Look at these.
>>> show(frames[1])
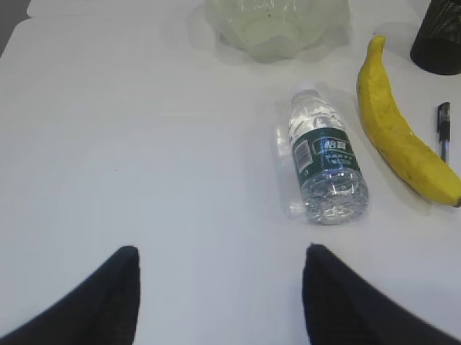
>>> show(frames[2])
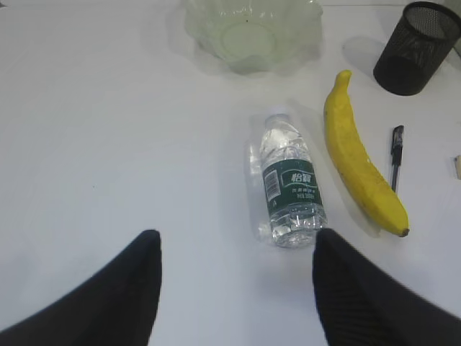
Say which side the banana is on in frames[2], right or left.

Right.

